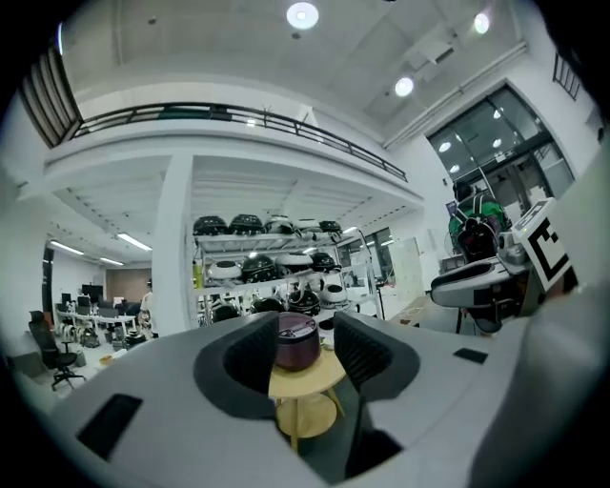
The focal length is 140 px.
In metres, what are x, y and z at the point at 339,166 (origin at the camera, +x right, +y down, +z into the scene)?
(0.477, -1.103, 1.931)

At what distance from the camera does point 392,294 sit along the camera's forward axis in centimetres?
417.3

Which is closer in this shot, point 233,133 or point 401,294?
point 233,133

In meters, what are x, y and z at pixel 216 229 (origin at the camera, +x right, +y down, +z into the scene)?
(-0.743, -0.104, 1.071)

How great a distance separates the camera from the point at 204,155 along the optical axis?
106.1cm

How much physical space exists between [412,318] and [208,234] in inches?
132.21

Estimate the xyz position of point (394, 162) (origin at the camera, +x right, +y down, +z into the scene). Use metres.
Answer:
(3.056, -2.794, 4.235)

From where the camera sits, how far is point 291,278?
1265 millimetres

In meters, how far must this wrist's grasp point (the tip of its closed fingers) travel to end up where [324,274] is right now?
1.363

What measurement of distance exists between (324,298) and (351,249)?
5257 millimetres

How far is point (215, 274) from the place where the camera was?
1.023m

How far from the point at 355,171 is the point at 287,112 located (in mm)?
2608

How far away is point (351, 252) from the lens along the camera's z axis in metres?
6.430

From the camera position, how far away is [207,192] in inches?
74.56

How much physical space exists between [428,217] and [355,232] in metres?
3.405

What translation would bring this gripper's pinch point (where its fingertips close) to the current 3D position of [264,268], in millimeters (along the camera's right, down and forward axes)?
(-369, 171, 1072)

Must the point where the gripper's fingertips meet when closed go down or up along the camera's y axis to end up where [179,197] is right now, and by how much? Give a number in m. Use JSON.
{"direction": "up", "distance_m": 0.402}

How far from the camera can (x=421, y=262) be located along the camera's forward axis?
3.512 metres

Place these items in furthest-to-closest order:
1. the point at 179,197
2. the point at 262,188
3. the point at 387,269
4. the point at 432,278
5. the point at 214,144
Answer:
the point at 387,269 > the point at 432,278 > the point at 262,188 > the point at 214,144 > the point at 179,197

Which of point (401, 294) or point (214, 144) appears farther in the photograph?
point (401, 294)

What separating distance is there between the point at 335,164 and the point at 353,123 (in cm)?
284.4

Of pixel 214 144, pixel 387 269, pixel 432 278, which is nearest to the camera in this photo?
pixel 214 144

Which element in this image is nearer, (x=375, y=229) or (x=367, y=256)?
(x=367, y=256)

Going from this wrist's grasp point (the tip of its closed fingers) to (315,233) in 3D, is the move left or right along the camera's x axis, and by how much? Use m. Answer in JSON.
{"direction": "right", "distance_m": 0.074}

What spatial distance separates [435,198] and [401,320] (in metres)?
3.489

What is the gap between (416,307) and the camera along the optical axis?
2687 mm

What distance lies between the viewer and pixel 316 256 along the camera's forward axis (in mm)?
1552
